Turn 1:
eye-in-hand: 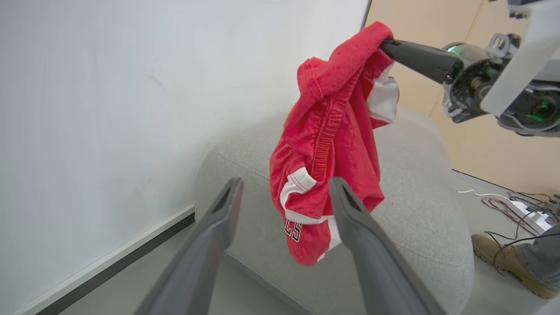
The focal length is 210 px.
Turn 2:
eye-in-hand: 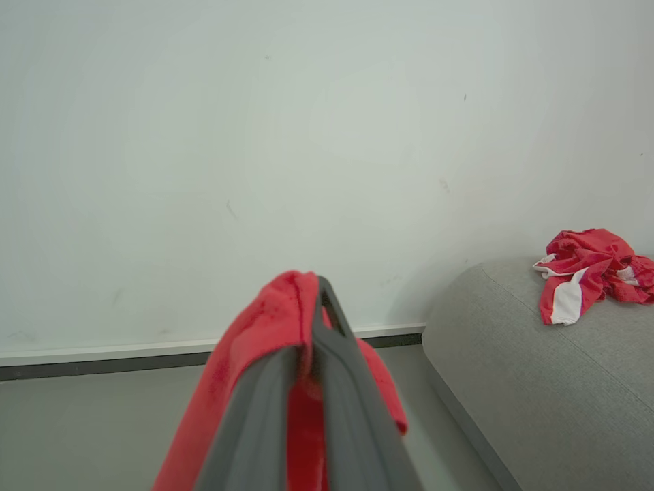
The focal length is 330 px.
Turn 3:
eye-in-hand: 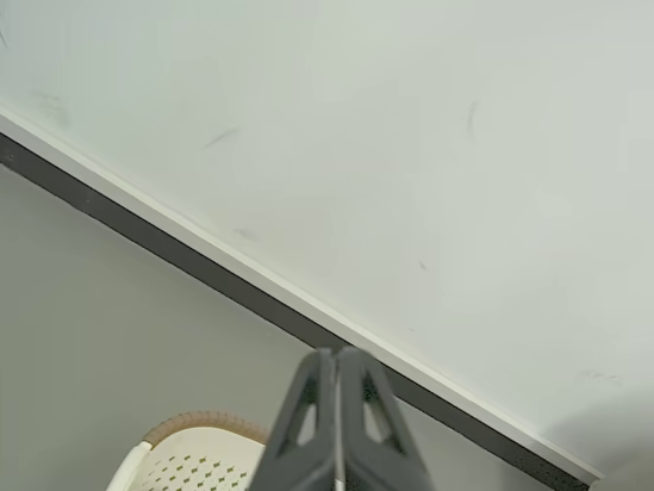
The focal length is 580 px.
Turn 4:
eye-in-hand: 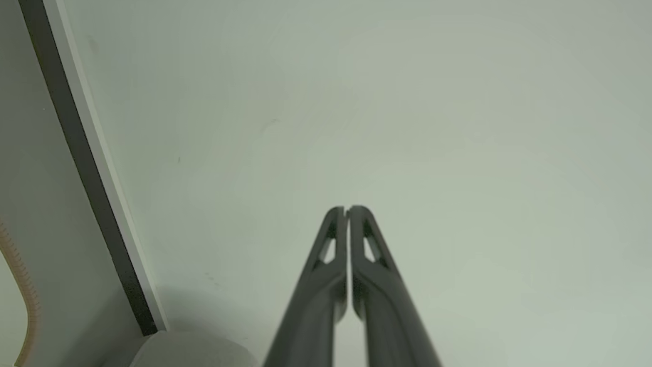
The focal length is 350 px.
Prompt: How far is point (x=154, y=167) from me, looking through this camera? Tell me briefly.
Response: Close to 66.3 cm.

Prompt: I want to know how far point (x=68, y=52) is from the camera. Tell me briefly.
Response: Looks like 56.2 cm.

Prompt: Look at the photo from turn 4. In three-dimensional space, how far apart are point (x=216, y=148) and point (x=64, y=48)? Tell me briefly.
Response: Approximately 28.0 cm.

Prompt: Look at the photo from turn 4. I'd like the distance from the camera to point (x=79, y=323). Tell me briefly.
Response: It's 67.1 cm away.

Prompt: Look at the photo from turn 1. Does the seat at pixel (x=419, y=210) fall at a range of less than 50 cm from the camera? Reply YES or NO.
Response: YES.

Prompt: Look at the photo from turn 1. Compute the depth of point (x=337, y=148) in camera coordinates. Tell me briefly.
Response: That's 21.9 cm.

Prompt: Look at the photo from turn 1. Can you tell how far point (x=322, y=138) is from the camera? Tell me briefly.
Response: Its depth is about 20.2 cm.

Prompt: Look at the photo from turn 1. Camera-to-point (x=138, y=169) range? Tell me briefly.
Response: Looks like 47.4 cm.

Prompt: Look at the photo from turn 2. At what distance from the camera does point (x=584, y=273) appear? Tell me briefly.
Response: The depth is 52.6 cm.

